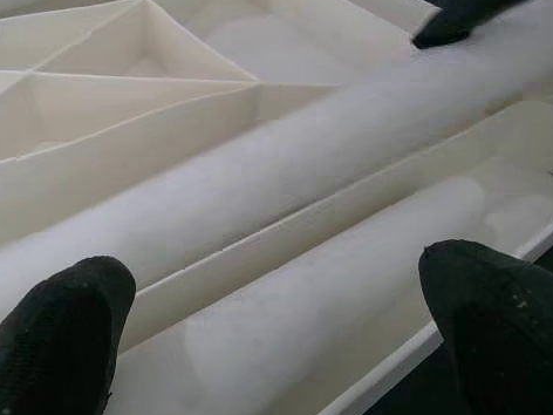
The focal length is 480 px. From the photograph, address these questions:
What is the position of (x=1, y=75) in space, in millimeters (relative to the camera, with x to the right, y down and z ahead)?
(-106, -51, 176)

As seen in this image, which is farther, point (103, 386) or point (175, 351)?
point (175, 351)

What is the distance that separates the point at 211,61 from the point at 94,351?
17.1 cm

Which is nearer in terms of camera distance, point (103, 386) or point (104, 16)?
point (103, 386)

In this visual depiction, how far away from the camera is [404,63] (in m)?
0.182

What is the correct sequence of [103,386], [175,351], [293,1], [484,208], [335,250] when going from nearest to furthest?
[103,386]
[175,351]
[335,250]
[484,208]
[293,1]

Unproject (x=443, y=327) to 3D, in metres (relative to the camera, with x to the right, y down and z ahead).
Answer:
(0.032, 0.024, 0.095)

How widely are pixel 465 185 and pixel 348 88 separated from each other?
65 millimetres

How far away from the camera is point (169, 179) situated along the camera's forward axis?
0.453 feet

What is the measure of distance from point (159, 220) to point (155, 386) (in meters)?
0.045

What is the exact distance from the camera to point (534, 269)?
7.7cm

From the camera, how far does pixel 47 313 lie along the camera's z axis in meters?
0.069

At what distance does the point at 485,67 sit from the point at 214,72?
115 millimetres

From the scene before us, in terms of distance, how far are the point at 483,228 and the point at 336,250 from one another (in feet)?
0.260

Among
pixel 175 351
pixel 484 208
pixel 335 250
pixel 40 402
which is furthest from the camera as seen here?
pixel 484 208

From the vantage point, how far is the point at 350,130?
16.2cm

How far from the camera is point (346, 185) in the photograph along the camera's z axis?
171 mm

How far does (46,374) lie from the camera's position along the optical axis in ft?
0.206

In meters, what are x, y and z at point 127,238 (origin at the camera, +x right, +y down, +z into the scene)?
(-0.040, 0.008, 0.125)

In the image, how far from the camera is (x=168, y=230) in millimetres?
129

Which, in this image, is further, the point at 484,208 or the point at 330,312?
the point at 484,208

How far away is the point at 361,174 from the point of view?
0.542ft

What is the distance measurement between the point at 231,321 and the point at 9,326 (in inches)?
2.41
